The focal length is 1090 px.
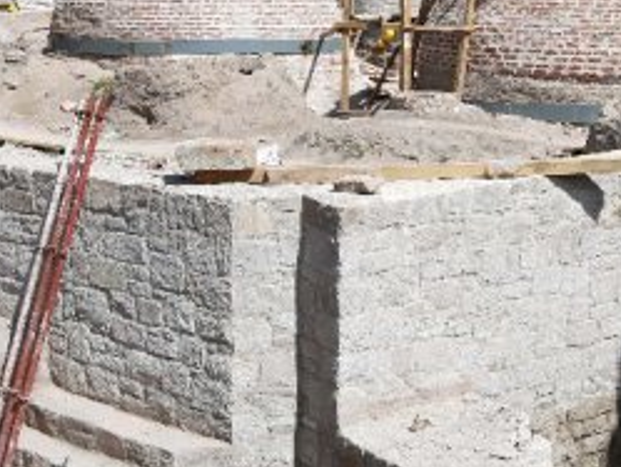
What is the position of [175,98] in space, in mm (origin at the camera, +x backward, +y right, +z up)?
(-10654, -1293, 1312)

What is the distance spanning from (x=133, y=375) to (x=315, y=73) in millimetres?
7331

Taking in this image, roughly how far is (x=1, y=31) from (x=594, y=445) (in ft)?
44.0

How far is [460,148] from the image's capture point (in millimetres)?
8642

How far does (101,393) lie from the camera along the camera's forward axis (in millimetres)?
6930

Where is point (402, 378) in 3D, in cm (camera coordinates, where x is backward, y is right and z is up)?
(-628, 53, -82)

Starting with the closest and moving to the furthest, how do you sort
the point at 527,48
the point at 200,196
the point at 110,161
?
the point at 200,196 → the point at 110,161 → the point at 527,48

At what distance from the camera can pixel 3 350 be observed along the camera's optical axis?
7.15 metres

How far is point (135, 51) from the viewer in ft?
43.7

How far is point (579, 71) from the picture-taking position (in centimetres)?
1071

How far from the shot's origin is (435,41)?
1194cm

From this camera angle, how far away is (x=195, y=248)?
6.24 meters

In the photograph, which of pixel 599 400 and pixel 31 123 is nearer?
pixel 599 400

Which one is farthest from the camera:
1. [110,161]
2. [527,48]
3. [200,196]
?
[527,48]

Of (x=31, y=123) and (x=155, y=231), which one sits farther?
(x=31, y=123)

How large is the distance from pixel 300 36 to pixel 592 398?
754cm

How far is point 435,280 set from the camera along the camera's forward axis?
6.24 m

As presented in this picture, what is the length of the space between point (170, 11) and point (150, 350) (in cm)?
751

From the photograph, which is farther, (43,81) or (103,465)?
(43,81)

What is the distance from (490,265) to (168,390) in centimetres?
202

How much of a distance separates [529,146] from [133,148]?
11.4 feet

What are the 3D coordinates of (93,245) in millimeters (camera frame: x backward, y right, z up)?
(-6829, -1312, -67)

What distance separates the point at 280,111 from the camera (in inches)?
429
